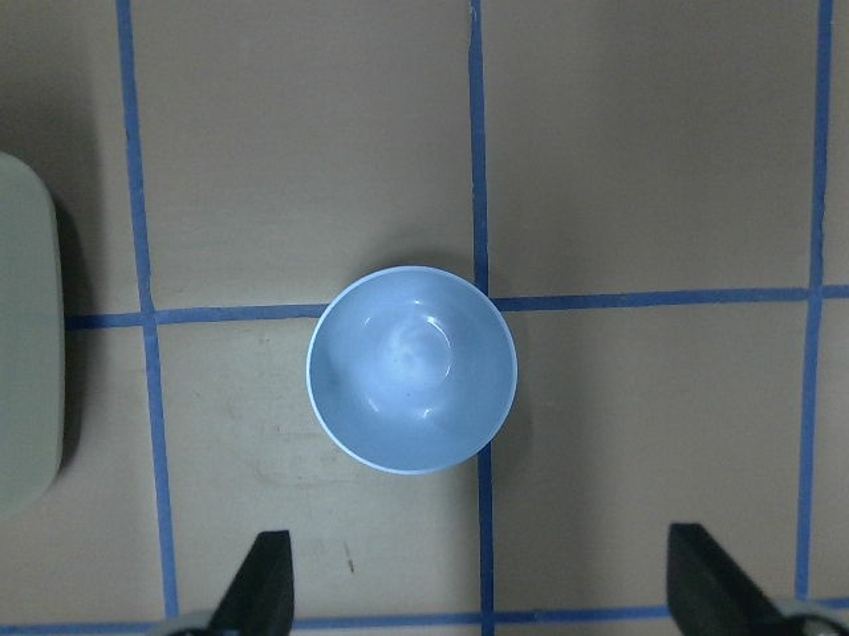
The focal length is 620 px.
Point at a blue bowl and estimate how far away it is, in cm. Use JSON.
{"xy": [411, 358], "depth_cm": 44.8}
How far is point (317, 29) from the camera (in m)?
0.420
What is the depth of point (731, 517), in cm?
46.6
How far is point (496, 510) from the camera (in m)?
0.466
